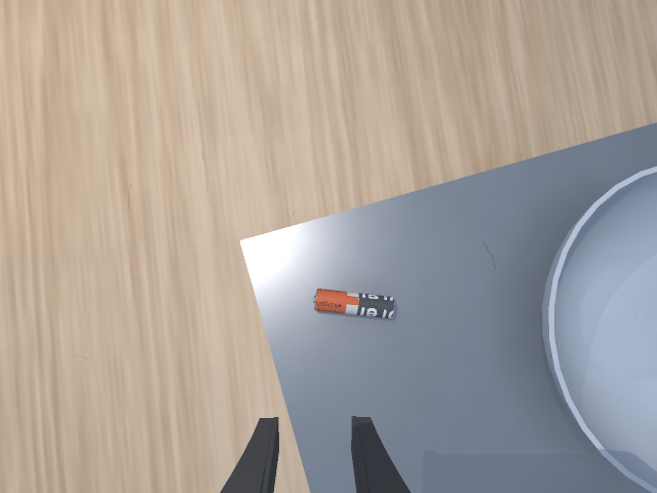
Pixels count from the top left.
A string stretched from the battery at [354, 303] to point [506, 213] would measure 12.5 cm.
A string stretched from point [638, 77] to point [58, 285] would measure 43.2 cm.
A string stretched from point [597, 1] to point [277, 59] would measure 24.4 cm.
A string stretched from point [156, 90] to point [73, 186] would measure 8.5 cm.
